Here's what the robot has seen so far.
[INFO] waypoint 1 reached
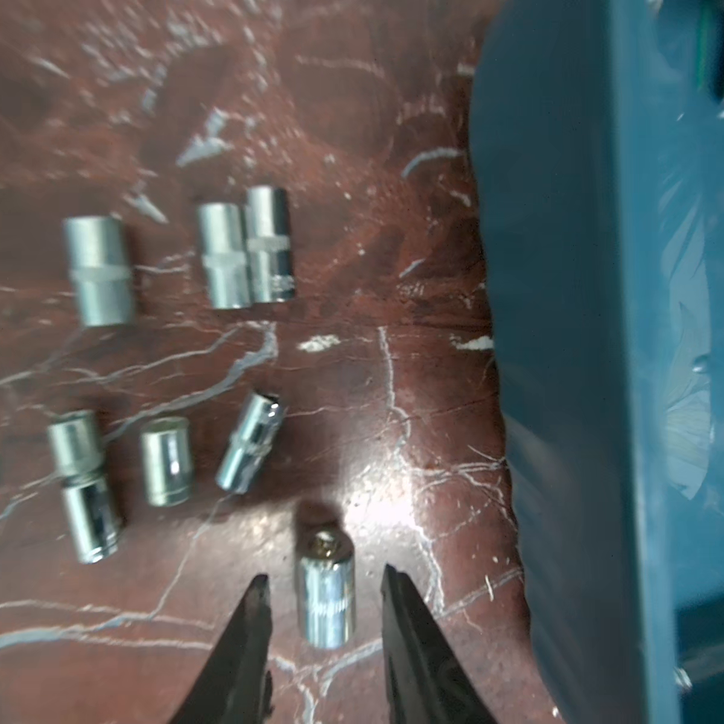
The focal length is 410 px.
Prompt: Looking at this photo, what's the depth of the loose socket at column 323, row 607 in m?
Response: 0.118

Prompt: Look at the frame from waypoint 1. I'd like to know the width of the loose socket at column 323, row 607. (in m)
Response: 0.017

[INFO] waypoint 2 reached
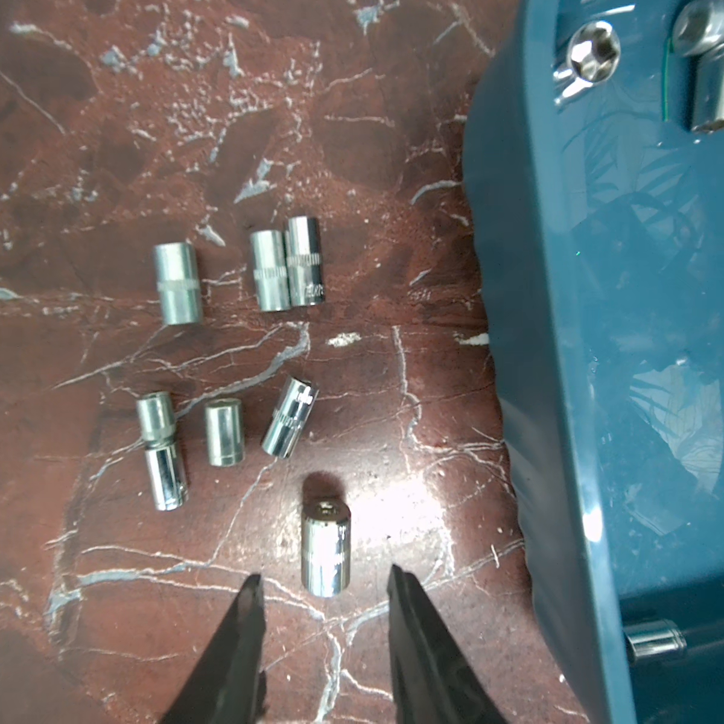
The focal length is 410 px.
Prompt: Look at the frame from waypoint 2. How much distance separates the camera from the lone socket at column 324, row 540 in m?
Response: 0.135

